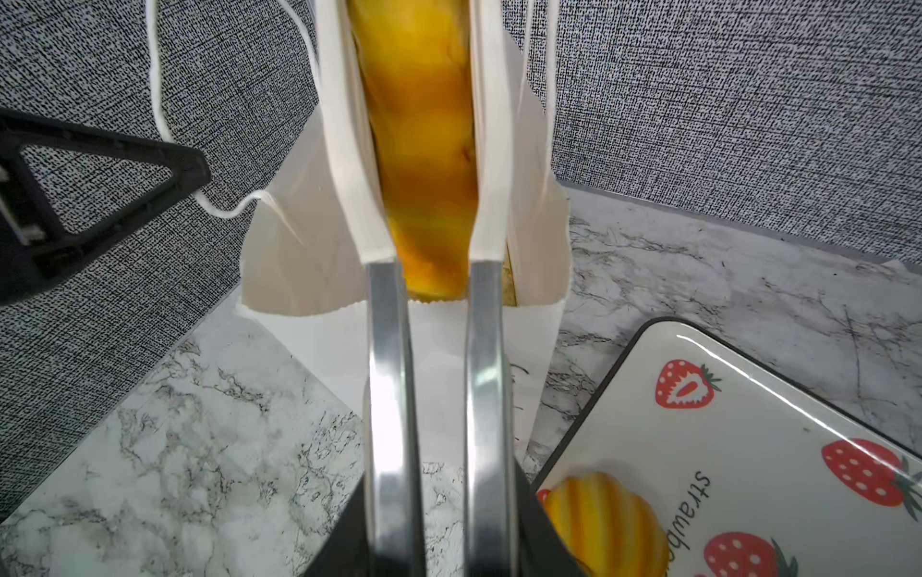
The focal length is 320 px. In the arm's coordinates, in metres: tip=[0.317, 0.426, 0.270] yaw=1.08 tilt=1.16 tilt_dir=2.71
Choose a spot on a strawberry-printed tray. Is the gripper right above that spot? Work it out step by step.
Strawberry-printed tray: at (779, 491)
Going straight down, the gripper lands at: (443, 461)
Error right in the image ≈ 0.253 m
Error up in the image ≈ 0.019 m, ignoring height (the point only appears below the landing spot because of the viewpoint)
Image right, in the arm's axes = (cos(yaw), sin(yaw)) = (cos(1.08), sin(1.08)) = (0.471, 0.882)
Image up, in the arm's axes = (-sin(yaw), cos(yaw)) = (-0.882, 0.471)
Move = error right × image right + error up × image up = 0.253 × (0.471, 0.882) + 0.019 × (-0.882, 0.471) = (0.102, 0.232) m
Target = tip + move = (0.317, 0.426) + (0.102, 0.232) = (0.419, 0.658) m
Length of the move = √(0.102² + 0.232²) = 0.253 m
Lined up (within 0.02 m)? 0.253 ≥ 0.02, so no
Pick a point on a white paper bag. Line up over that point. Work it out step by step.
White paper bag: at (315, 319)
Going straight down, the gripper lands at: (443, 461)
Error right in the image ≈ -0.043 m
Error up in the image ≈ 0.040 m
Image right, in the arm's axes = (cos(yaw), sin(yaw)) = (cos(1.08), sin(1.08)) = (0.471, 0.882)
Image up, in the arm's axes = (-sin(yaw), cos(yaw)) = (-0.882, 0.471)
Move = error right × image right + error up × image up = -0.043 × (0.471, 0.882) + 0.040 × (-0.882, 0.471) = (-0.056, -0.019) m
Target = tip + move = (0.317, 0.426) + (-0.056, -0.019) = (0.261, 0.407) m
Length of the move = √((-0.056)² + (-0.019)²) = 0.059 m
Lined up to begin with (within 0.02 m)? 0.059 ≥ 0.02, so no
